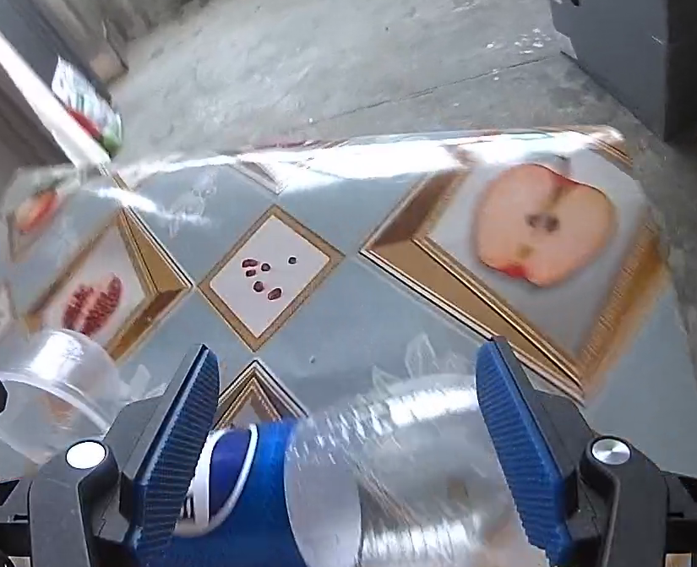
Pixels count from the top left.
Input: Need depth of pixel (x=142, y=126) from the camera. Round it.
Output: Depth: 152 centimetres.
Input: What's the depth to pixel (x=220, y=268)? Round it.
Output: 30 centimetres, roughly.
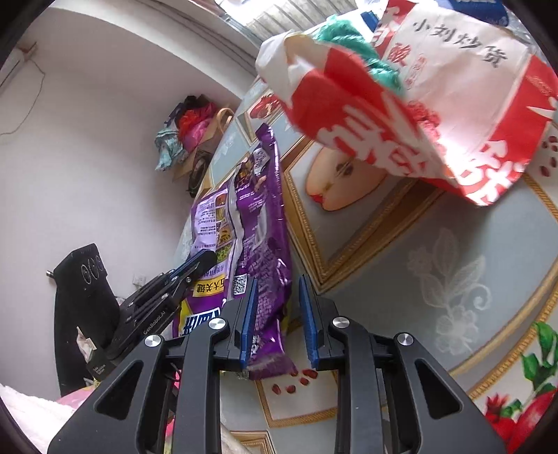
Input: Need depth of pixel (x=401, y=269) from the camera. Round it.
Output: Depth: 10 centimetres.
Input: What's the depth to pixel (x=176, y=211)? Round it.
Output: 144 centimetres, roughly.
